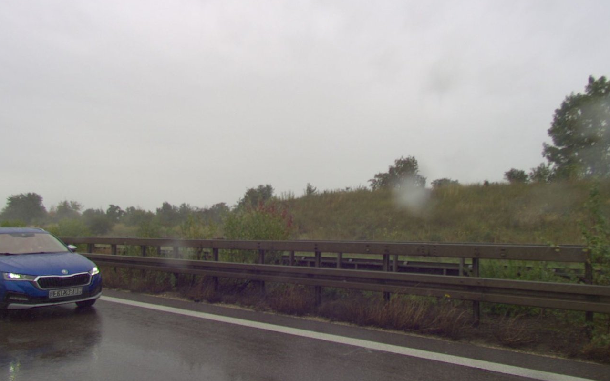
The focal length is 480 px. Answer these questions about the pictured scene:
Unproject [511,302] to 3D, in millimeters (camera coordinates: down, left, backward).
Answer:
(1369, -2568, -6103)

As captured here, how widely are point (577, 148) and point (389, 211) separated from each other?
19270 mm

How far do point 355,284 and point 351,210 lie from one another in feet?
114

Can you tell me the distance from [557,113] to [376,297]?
46.1m

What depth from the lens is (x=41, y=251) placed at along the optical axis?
25.3 feet

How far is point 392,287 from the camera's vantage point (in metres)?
7.10

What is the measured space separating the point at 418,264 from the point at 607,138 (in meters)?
42.5

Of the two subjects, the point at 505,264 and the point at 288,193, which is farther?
the point at 288,193

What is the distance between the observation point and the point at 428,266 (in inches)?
385

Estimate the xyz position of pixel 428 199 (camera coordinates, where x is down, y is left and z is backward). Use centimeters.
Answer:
(72, -988, -3951)

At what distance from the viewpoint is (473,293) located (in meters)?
6.40

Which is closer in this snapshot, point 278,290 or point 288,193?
point 278,290

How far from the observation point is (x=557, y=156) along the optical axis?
46.8m

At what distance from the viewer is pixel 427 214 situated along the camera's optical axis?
3634cm

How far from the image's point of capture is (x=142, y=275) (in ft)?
37.2

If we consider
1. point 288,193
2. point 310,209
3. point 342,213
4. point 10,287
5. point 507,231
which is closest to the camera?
point 10,287

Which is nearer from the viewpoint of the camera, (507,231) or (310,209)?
(507,231)

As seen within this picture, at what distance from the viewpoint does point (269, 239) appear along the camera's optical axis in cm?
937

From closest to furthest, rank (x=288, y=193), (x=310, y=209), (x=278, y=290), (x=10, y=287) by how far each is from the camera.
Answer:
(x=10, y=287), (x=278, y=290), (x=310, y=209), (x=288, y=193)

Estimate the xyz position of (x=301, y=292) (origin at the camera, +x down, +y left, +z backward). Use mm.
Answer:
(1987, 84, -9432)

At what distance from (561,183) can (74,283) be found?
35.1 meters

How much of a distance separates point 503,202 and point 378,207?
9.75 metres

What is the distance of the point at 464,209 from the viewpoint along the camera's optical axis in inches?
1391
